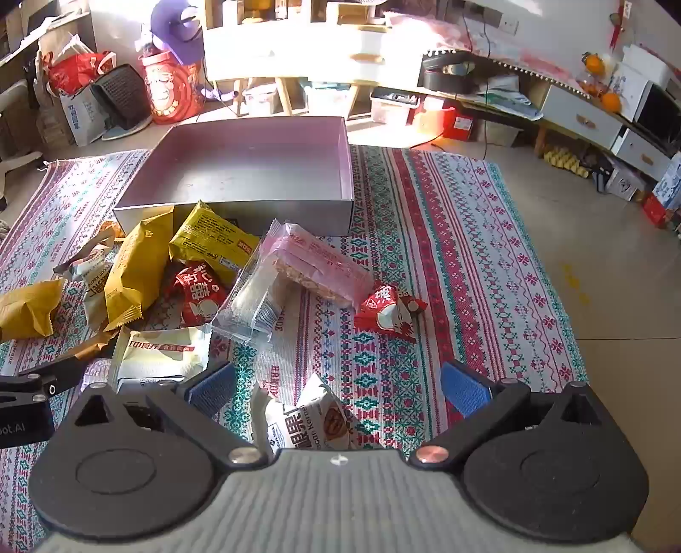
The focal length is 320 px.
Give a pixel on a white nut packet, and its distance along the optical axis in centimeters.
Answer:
[307,421], 16.1 centimeters

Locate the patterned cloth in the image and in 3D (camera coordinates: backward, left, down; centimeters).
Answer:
(490,277), at (-29.7, -15.5, -1.2)

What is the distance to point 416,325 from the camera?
0.850 ft

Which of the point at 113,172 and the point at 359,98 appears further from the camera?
the point at 359,98

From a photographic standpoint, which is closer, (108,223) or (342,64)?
(108,223)

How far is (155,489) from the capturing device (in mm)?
41

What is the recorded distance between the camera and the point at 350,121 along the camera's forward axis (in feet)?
3.722

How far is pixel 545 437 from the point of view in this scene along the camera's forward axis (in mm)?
53

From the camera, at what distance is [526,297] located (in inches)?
11.27

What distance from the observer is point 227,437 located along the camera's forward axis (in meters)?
0.062

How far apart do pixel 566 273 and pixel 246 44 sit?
4.279 feet

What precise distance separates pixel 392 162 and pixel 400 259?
0.592 ft

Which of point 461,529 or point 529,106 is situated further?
point 529,106

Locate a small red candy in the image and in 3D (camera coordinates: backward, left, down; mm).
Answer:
(390, 313), at (-222, -37, 17)

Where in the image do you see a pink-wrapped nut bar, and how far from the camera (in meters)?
(317,266), 0.236 meters

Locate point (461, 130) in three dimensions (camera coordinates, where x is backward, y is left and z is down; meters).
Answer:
(-1.078, -0.493, -0.631)

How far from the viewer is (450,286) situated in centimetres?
28.7

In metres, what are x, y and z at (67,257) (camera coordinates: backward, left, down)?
(-0.280, 0.328, -0.039)

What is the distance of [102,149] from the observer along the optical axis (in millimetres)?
1024

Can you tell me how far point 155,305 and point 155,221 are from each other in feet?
0.250
